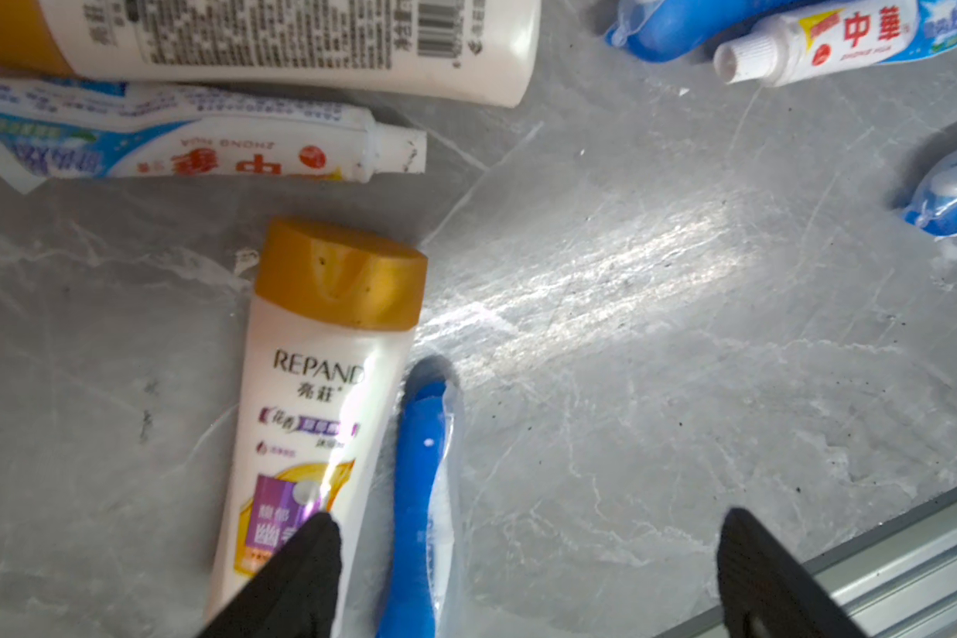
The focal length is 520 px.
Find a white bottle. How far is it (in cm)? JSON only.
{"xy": [314, 407], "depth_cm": 13.4}
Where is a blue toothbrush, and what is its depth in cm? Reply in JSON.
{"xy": [418, 512], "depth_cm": 16.1}
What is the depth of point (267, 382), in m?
0.13
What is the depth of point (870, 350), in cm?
20.7
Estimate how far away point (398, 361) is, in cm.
14.0
